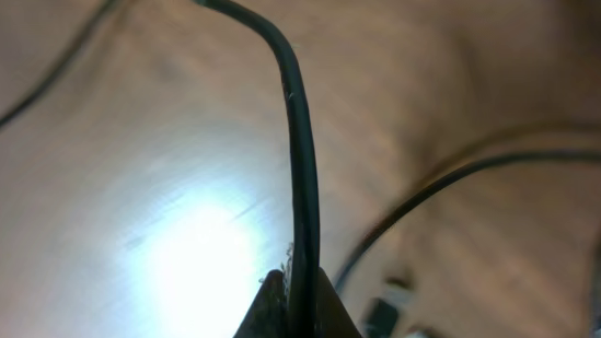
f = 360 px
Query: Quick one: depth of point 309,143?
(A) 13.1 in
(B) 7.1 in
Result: B
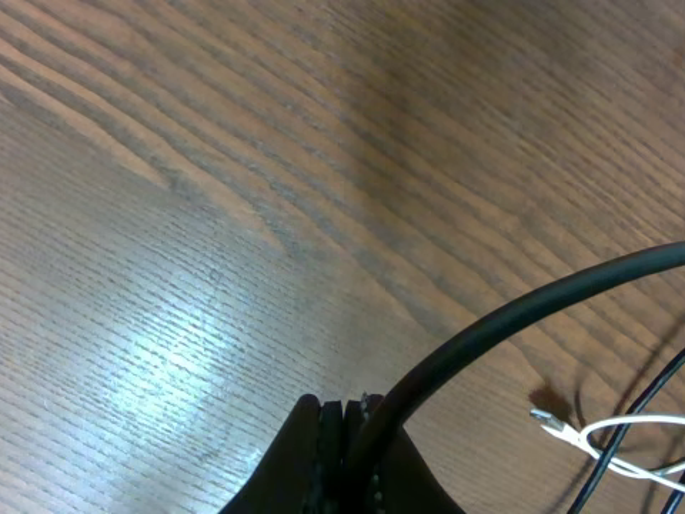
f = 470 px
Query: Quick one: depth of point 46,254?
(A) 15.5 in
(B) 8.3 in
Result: B
